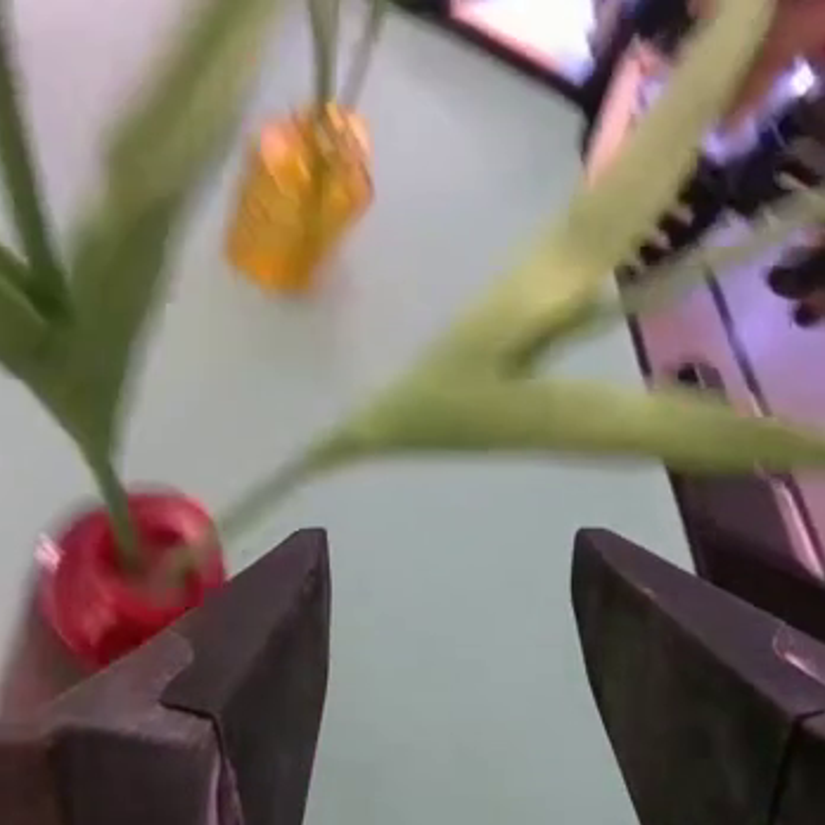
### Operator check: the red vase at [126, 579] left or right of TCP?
left

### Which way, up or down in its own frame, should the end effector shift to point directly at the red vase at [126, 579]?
down

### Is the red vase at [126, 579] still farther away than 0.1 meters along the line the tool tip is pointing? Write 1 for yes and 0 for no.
0

